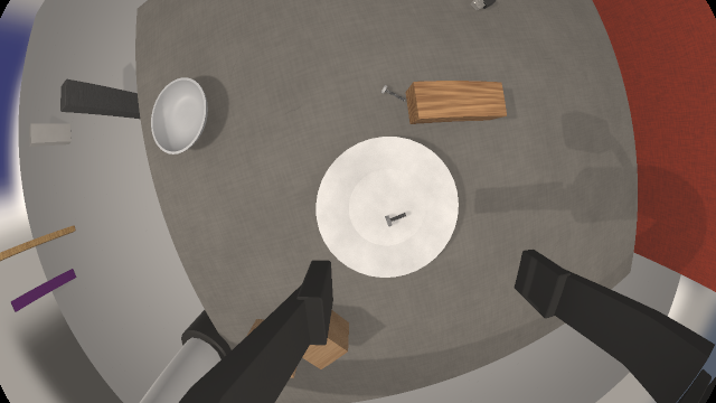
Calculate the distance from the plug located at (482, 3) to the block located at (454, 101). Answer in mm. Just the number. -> 166
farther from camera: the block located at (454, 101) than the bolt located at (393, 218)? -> no
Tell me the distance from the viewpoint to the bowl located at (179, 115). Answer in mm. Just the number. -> 246
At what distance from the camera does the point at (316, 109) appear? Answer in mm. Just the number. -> 252
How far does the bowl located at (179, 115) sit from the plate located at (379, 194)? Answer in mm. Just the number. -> 267
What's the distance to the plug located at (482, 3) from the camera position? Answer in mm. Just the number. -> 217
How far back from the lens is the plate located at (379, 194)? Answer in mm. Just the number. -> 264
